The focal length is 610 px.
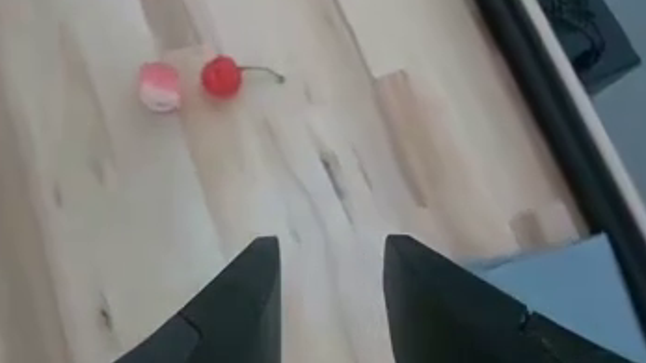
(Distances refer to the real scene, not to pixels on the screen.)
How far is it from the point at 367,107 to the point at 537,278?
5.74 inches

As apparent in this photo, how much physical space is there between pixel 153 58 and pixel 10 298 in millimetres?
168

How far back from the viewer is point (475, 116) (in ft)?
1.35

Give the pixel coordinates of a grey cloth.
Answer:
(553, 308)

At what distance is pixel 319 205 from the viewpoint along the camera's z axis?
14.78 inches

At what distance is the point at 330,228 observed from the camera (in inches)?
14.68

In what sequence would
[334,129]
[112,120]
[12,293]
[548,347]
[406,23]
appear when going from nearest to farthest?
[548,347], [12,293], [112,120], [334,129], [406,23]

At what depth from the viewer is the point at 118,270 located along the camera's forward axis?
13.50 inches

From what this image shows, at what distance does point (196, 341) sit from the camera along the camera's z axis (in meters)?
0.07

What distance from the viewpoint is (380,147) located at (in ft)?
1.29

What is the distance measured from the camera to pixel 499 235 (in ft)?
1.29

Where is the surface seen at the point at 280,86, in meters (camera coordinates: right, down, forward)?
(-0.029, -0.062, 0.392)

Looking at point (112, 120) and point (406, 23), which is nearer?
point (112, 120)

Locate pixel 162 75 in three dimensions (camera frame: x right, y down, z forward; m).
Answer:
(-0.097, -0.064, 0.356)

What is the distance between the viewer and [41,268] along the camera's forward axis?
335 mm

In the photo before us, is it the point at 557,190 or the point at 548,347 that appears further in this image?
the point at 557,190

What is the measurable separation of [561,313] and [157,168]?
0.25 metres

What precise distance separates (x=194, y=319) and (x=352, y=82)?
0.34 metres
